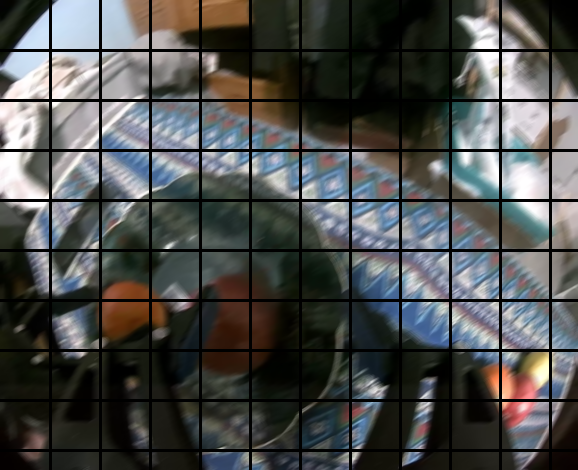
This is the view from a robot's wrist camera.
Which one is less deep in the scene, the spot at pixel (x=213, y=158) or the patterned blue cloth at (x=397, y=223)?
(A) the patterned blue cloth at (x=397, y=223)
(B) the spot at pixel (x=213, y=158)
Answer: (A) the patterned blue cloth at (x=397, y=223)
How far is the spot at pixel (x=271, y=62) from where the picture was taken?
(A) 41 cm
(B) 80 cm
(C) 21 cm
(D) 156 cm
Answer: (A) 41 cm
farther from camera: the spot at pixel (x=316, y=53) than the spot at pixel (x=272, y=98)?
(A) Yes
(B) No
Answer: (B) No
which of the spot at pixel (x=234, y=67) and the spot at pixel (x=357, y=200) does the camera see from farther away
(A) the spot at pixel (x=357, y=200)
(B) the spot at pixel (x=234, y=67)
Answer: (B) the spot at pixel (x=234, y=67)
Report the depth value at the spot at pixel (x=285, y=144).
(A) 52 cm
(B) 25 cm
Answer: (B) 25 cm
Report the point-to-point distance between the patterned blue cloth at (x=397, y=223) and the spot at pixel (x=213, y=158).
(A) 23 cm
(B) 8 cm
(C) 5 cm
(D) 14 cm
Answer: (A) 23 cm
